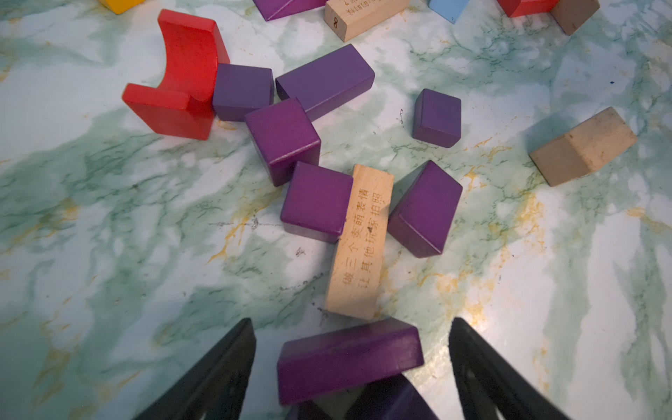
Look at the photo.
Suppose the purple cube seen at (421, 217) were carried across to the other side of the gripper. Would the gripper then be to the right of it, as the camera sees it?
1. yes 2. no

1. yes

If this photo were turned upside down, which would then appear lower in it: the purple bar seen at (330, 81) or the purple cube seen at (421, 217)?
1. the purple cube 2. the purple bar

2. the purple bar

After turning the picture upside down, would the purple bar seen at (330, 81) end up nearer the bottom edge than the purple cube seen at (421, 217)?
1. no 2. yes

2. yes

